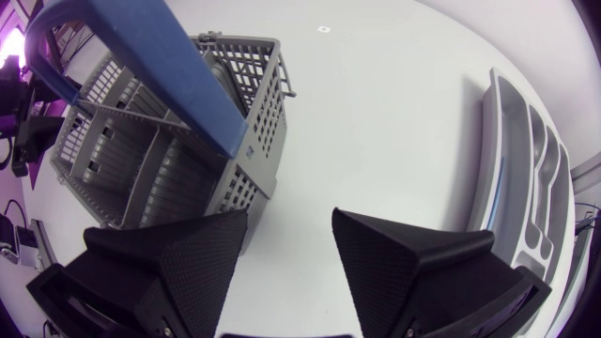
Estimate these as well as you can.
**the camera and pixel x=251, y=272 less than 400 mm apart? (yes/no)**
Yes

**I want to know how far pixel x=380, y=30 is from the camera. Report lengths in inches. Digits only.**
11.4

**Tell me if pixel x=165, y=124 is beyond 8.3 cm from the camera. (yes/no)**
Yes

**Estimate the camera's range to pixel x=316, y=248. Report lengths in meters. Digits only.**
0.187

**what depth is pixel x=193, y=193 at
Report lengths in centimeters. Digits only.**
18.0

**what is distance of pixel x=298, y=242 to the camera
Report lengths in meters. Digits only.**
0.190

